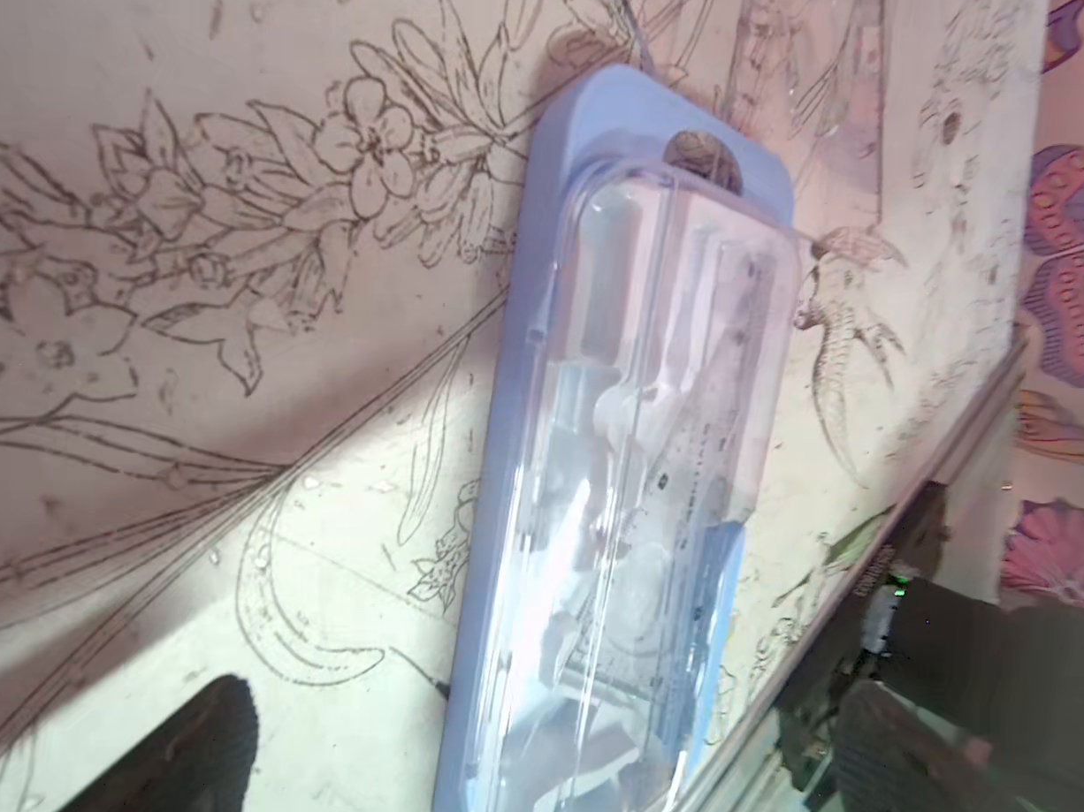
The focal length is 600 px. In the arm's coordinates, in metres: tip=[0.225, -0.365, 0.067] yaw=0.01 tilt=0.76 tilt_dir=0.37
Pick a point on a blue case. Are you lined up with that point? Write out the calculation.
Blue case: pixel (656, 264)
Spot straight below the gripper: (385, 571)
Error right in the image ~ 0.067 m
Error up in the image ~ 0.063 m
Image right, in the arm's axes = (cos(yaw), sin(yaw)) = (cos(0.01), sin(0.01)) = (1.000, 0.010)
Image up, in the arm's axes = (-sin(yaw), cos(yaw)) = (-0.010, 1.000)
Move = error right * image right + error up * image up = 0.067 * (1.000, 0.010) + 0.063 * (-0.010, 1.000) = (0.066, 0.064) m
New position = tip + move = (0.225, -0.365) + (0.066, 0.064) = (0.291, -0.301) m
Length of the move = sqrt(0.066**2 + 0.064**2) = 0.092 m
Lined up (within 0.02 m)? 0.092 >= 0.02, so no
